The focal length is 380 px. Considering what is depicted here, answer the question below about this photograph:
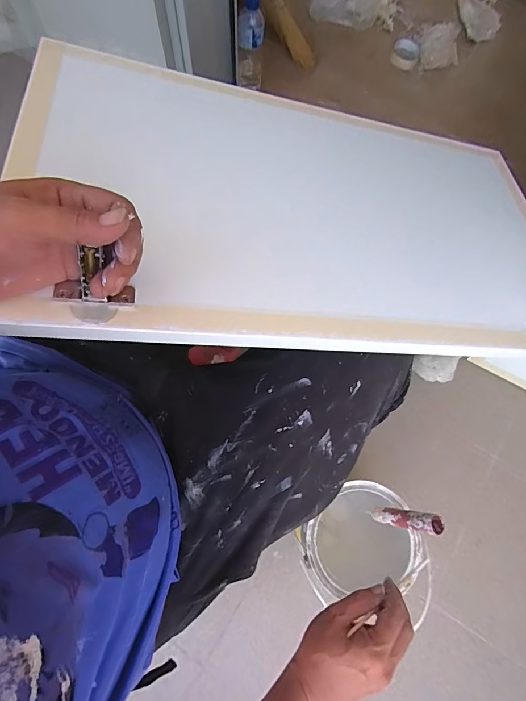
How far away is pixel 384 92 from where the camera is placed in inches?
40.09

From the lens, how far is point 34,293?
0.968ft

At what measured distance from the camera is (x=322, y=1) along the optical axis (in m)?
1.010

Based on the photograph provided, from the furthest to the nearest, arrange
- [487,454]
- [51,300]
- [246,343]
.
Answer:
1. [487,454]
2. [246,343]
3. [51,300]

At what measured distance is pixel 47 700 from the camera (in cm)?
17.1

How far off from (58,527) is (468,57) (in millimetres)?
1390

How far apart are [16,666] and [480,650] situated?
0.820 metres

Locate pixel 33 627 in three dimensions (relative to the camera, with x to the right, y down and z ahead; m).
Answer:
(-0.113, 0.137, 0.186)

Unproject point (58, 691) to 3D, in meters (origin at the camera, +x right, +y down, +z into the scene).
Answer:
(-0.098, 0.163, 0.180)

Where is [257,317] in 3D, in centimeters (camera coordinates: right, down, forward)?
(-0.5, -3.1, 34.6)

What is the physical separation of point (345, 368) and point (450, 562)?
1.875 feet

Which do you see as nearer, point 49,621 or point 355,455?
point 49,621

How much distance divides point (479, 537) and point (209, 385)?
2.173ft

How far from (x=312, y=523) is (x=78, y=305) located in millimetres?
437

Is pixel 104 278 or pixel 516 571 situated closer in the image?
pixel 104 278

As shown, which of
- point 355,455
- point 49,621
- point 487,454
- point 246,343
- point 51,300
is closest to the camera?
point 49,621

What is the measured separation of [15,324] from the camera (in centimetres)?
28.5

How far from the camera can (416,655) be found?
67.2 cm

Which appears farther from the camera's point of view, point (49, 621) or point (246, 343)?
point (246, 343)

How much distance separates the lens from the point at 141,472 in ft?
1.029

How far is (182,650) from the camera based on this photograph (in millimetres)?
671

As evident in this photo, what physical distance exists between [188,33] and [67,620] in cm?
90.6

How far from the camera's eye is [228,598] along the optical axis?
2.285 feet
